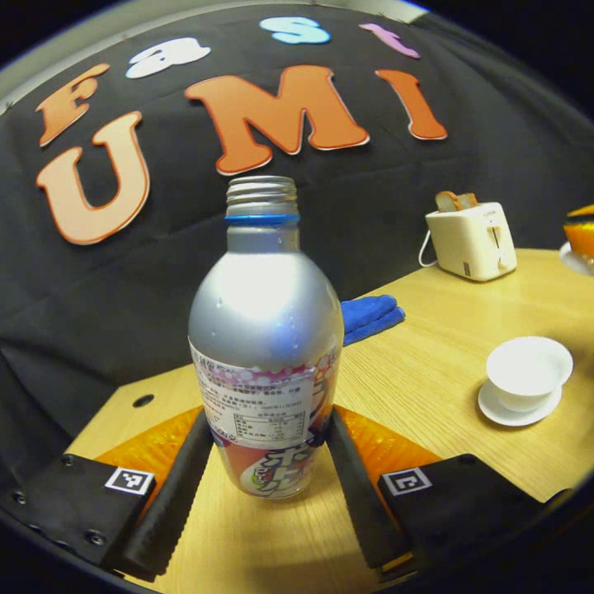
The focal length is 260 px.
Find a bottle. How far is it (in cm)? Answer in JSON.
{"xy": [266, 328], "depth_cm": 8.3}
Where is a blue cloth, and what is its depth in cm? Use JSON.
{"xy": [372, 314], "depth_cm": 42.8}
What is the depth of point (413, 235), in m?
0.564
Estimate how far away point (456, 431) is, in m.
0.156
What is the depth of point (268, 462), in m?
0.106
